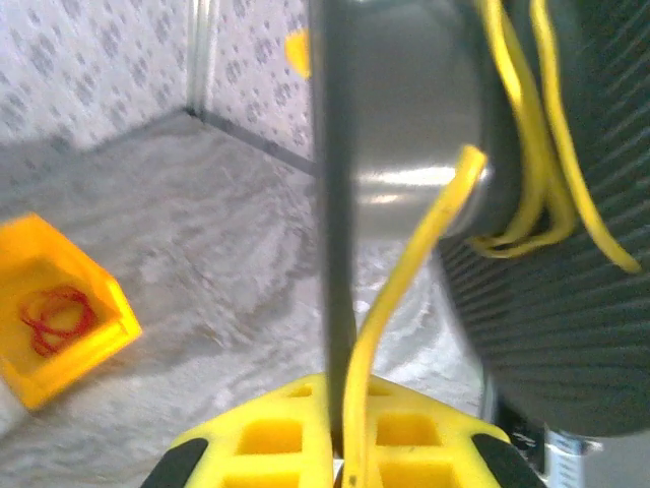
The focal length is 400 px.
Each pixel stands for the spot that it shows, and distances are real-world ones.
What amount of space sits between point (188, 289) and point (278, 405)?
490mm

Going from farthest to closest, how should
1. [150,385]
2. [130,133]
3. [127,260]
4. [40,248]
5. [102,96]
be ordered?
[130,133]
[102,96]
[127,260]
[40,248]
[150,385]

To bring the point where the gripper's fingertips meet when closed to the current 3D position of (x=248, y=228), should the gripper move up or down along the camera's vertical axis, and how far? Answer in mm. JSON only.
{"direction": "up", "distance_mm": 61}

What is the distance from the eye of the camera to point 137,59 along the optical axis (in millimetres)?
684

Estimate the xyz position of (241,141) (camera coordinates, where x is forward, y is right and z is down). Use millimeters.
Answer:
(810, -181, -209)

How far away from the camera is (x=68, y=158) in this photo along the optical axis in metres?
0.647

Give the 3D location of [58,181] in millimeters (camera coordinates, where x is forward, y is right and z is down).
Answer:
(600, -413, -96)

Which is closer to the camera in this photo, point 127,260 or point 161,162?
point 127,260

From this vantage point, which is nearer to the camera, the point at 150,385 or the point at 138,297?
the point at 150,385

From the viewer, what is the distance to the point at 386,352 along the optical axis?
0.546m

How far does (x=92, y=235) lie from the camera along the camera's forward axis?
0.548 m

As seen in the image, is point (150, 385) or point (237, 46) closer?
point (150, 385)

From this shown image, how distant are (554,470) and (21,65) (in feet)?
2.808

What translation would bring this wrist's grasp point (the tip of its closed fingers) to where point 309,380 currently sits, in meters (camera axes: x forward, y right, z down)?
(-0.008, -0.006, -0.006)

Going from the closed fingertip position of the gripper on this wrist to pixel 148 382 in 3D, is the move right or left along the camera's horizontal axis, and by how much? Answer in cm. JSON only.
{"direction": "left", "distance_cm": 19.9}

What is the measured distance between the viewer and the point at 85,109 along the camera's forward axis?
2.084ft

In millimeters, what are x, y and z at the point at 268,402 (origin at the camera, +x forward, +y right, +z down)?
(76, -12, 30)

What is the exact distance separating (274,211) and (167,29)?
0.387 metres

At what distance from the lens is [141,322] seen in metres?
0.479

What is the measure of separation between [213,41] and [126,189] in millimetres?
367

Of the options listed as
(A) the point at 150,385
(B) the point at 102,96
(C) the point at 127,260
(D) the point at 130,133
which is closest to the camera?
(A) the point at 150,385

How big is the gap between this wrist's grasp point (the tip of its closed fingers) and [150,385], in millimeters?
408

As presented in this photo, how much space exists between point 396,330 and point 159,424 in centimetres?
32.6

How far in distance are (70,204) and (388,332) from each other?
1.630ft

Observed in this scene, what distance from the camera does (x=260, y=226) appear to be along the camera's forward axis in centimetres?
65.3

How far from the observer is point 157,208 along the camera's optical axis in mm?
618

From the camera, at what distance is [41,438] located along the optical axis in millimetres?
370
